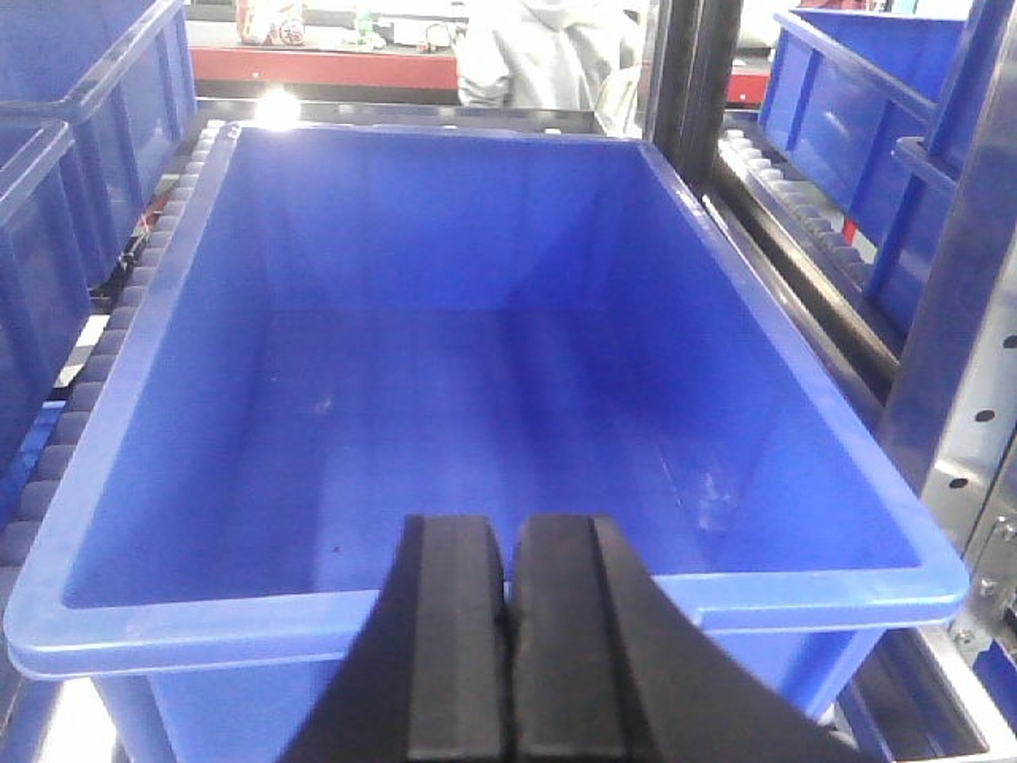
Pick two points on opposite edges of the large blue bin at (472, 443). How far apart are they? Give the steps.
True size ~ 35.2 cm
Endpoints: (80, 443), (874, 443)
Size in the image = 874 - 80 = 794 px
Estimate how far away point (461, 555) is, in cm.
10.0
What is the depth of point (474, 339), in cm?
69.8
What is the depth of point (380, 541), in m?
0.500
